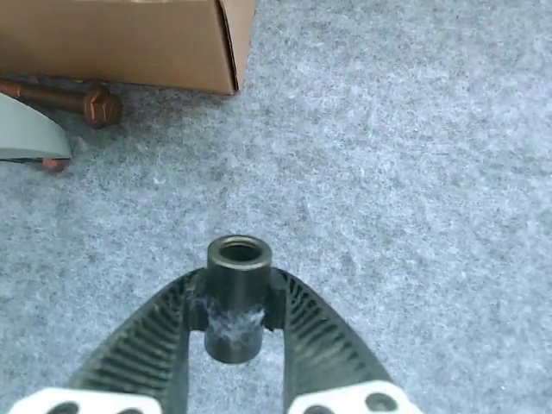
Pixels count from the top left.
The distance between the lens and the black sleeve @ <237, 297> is 10.9 cm.
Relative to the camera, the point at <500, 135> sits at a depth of 18.1 cm.
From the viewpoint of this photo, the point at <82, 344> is 16.7 cm away.
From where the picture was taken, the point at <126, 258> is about 17.6 cm away.
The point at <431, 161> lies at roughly 18.0 cm from the camera.
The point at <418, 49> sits 19.4 cm from the camera.
